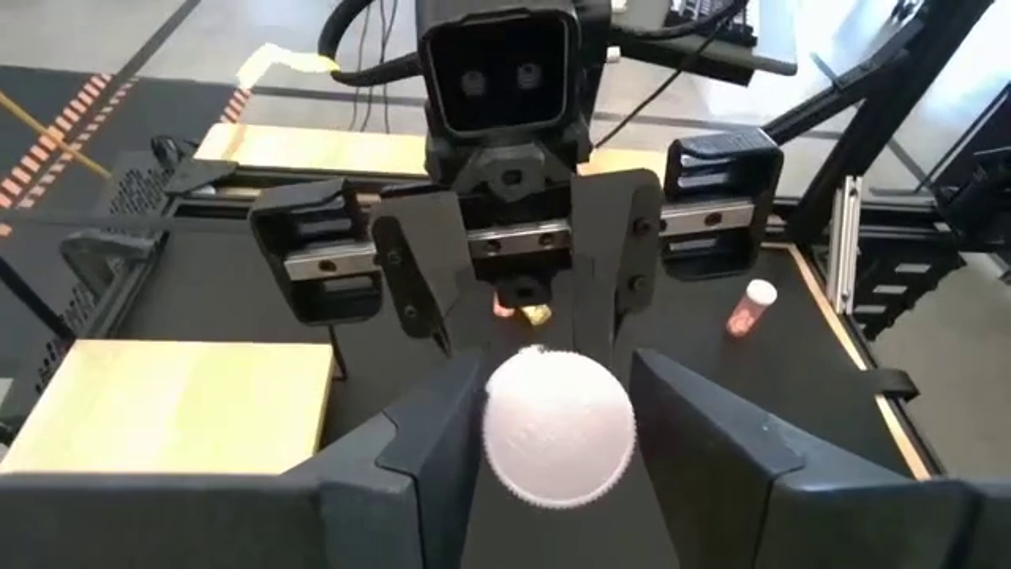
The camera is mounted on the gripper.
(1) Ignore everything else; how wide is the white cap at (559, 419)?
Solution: 2.7 centimeters
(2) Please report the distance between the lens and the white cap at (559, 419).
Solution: 9.1 centimeters
